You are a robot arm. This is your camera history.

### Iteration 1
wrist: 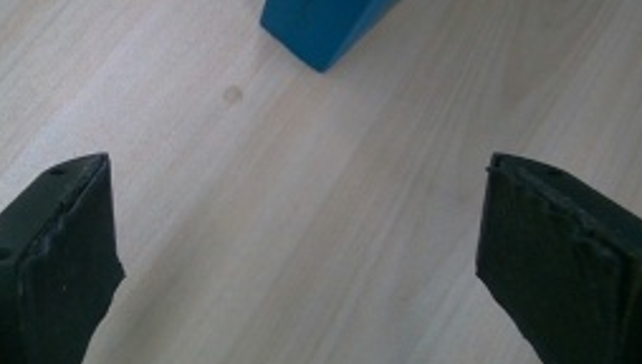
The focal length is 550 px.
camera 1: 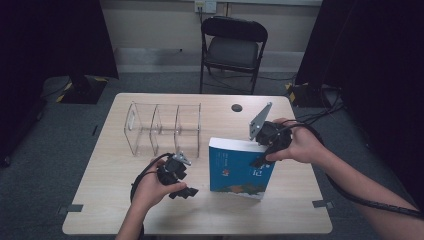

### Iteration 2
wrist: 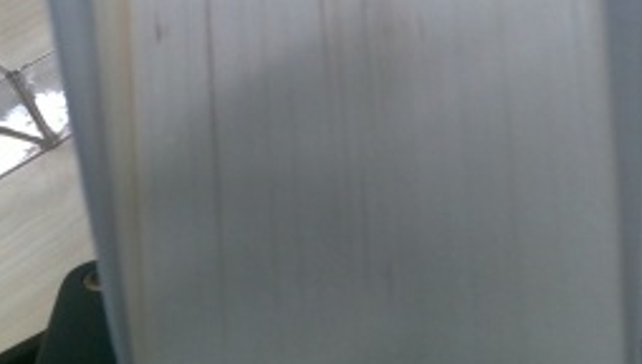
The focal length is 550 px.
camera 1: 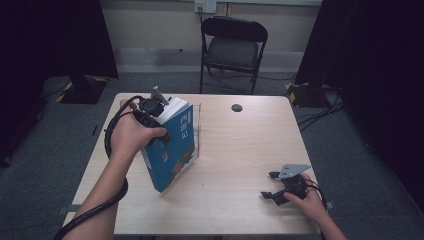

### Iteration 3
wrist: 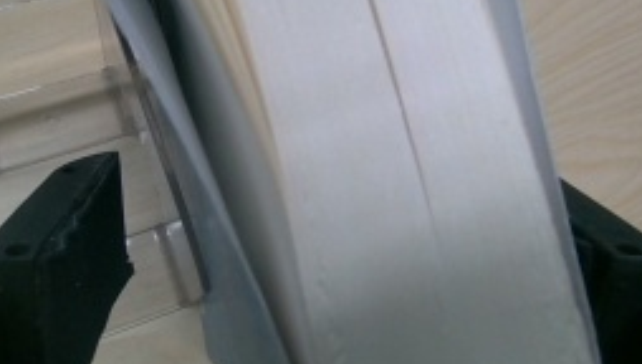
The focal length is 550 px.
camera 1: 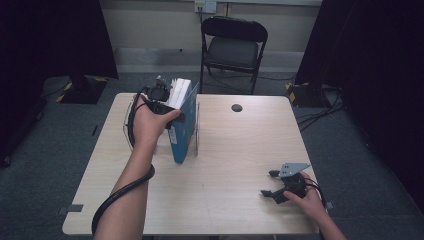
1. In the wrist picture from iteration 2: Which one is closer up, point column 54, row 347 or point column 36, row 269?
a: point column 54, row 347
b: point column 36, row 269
a
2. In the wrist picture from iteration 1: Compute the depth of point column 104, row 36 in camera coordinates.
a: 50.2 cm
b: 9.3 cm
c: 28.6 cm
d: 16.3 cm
d
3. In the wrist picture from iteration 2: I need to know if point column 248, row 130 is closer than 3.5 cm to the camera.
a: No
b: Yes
a
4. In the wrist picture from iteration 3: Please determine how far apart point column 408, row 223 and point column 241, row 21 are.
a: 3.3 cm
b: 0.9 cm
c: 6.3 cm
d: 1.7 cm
a
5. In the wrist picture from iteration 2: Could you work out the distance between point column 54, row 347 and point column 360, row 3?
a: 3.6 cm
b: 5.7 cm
b
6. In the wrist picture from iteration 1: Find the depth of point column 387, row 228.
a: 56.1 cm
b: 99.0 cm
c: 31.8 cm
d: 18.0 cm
d
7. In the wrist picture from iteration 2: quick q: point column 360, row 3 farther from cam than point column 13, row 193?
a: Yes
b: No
b
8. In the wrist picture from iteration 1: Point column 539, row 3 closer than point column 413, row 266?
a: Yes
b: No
b
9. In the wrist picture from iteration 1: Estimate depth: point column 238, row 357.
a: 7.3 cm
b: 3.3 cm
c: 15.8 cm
c
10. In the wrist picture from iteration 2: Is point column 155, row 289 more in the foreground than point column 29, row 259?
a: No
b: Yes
b
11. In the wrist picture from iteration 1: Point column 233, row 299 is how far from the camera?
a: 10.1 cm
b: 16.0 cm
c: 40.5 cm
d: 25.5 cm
b
